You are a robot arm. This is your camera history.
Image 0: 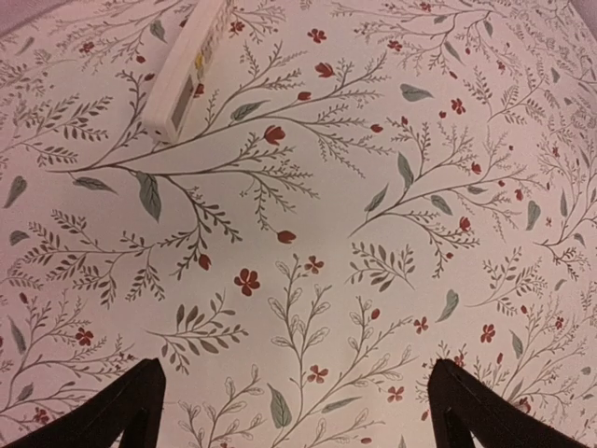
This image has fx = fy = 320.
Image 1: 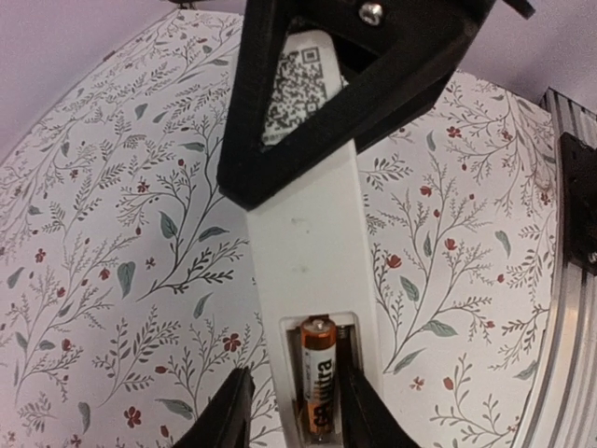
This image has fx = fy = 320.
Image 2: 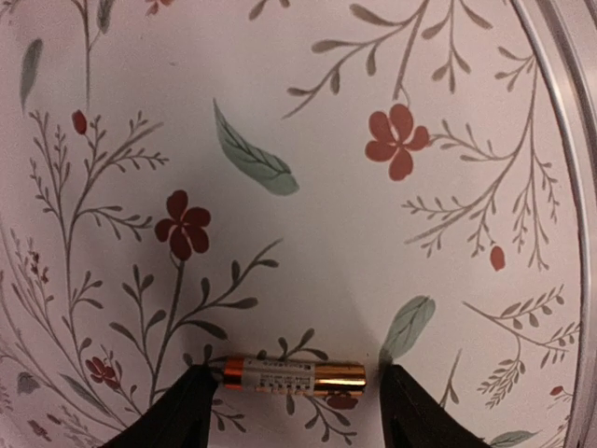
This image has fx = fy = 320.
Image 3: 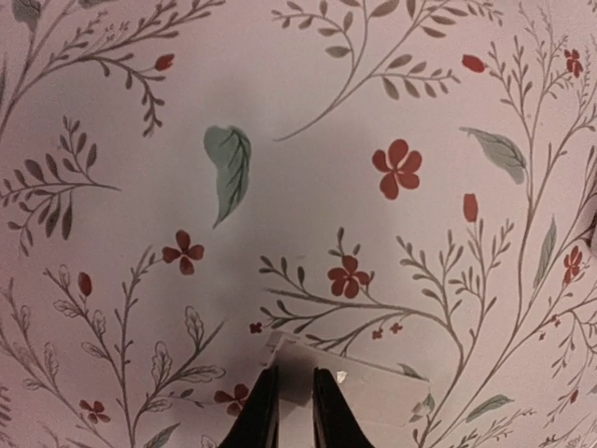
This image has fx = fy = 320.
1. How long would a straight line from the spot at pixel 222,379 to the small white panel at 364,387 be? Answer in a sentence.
The Euclidean distance from the spot at pixel 222,379 to the small white panel at 364,387 measures 4.8 centimetres.
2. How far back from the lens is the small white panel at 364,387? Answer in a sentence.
The distance from the camera to the small white panel at 364,387 is 9.8 centimetres.
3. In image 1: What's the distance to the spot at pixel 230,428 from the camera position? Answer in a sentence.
Measured from the camera, the spot at pixel 230,428 is 6.3 centimetres away.
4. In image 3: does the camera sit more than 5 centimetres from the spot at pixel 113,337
yes
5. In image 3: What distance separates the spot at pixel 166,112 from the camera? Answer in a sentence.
Seen from the camera, the spot at pixel 166,112 lies at a depth of 8.4 centimetres.
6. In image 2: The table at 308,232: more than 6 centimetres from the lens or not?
yes
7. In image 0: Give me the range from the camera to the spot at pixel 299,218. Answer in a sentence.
The spot at pixel 299,218 is at a depth of 21.7 centimetres.
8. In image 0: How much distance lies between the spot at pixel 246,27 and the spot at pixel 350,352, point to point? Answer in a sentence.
The vector from the spot at pixel 246,27 to the spot at pixel 350,352 has a length of 27.4 centimetres.
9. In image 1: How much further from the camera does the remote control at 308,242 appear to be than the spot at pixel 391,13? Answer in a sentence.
From the camera, the remote control at 308,242 is more distant than the spot at pixel 391,13 by 2.4 centimetres.
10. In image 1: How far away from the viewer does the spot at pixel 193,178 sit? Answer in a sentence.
The distance from the camera to the spot at pixel 193,178 comes out to 30.2 centimetres.
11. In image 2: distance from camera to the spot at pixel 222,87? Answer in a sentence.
The distance from the camera to the spot at pixel 222,87 is 7.8 centimetres.
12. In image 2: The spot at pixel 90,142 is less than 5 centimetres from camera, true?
no
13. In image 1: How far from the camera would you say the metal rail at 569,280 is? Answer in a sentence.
Relative to the camera, the metal rail at 569,280 sits at a depth of 22.9 centimetres.
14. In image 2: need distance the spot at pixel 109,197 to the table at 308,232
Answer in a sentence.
From the spot at pixel 109,197 to the table at 308,232 it is 6.0 centimetres.
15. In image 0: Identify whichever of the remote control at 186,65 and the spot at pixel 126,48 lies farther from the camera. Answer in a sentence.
Between the remote control at 186,65 and the spot at pixel 126,48, the greater distance from the camera belongs to the spot at pixel 126,48.
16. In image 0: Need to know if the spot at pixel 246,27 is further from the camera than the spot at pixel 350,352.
yes
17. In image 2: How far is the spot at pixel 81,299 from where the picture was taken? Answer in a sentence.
The z-distance from the camera to the spot at pixel 81,299 is 9.2 centimetres.
